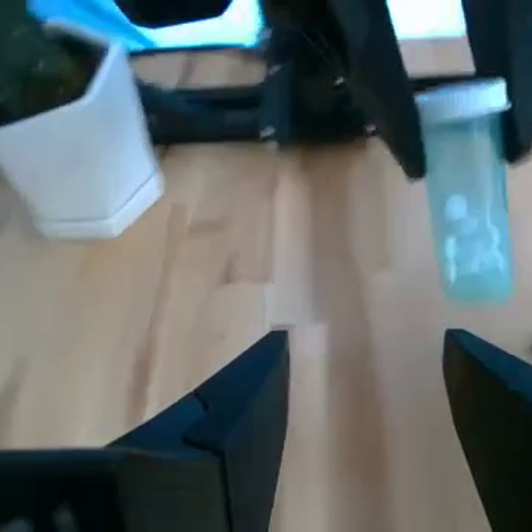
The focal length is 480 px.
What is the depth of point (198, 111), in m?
0.488
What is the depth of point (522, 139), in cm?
12.0
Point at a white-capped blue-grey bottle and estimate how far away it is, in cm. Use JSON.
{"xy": [461, 108], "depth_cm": 11.3}
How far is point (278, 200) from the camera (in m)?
0.454
